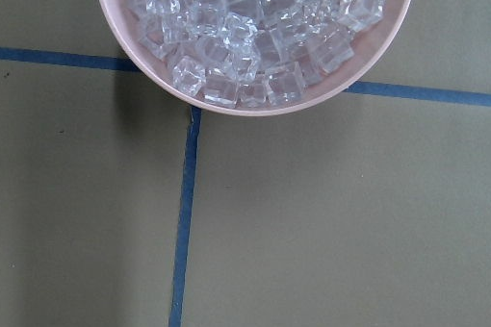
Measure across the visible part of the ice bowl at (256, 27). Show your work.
Physical span ≈ 17.0 cm
Edges: (118, 42), (390, 42)
Apparent span = 390 - 118 = 272 px
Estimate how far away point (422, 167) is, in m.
0.38
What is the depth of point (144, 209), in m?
0.38
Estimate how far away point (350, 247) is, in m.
0.38
